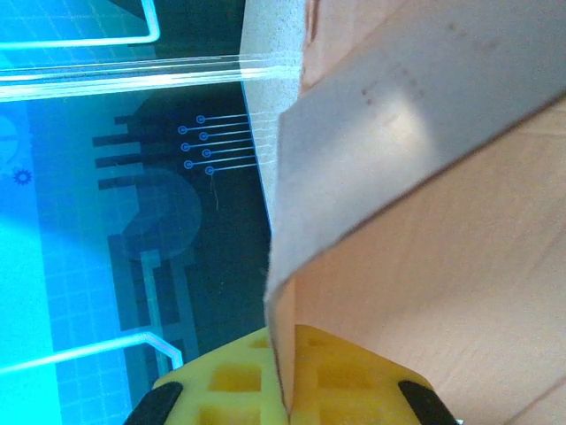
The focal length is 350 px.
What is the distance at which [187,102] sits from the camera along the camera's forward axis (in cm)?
71.2

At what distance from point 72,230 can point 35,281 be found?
0.342 ft

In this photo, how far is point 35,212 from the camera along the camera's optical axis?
2.040ft

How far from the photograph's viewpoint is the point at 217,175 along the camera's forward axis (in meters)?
0.699

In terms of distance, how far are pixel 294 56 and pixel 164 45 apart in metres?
0.408

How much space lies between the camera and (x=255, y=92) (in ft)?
1.883

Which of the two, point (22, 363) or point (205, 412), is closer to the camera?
point (205, 412)

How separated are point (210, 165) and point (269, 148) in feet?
0.673

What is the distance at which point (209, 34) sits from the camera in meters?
0.635

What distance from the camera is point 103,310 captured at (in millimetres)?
615

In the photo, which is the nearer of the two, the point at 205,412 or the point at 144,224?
the point at 205,412

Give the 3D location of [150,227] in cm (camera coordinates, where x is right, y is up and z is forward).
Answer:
(-25.3, -2.1, 65.6)

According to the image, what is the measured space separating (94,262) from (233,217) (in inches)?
10.46

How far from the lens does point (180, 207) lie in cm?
67.3

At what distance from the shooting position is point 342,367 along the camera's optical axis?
70mm

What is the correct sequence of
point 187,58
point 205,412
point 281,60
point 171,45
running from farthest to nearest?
point 187,58 → point 171,45 → point 281,60 → point 205,412

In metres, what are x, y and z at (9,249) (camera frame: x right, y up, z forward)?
(-0.484, -0.058, 0.603)
